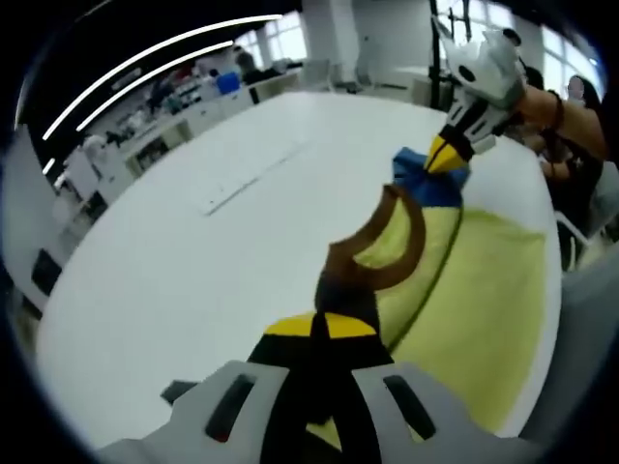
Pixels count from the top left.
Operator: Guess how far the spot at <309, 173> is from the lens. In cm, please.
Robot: about 36.1cm
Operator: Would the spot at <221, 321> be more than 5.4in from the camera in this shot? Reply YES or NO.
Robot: YES
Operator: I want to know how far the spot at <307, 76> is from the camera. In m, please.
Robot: about 1.958m
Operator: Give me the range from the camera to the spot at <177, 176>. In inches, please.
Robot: about 19.2in
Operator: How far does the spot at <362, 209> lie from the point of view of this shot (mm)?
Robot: about 283mm
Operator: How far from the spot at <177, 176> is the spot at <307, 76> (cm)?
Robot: about 221.5cm
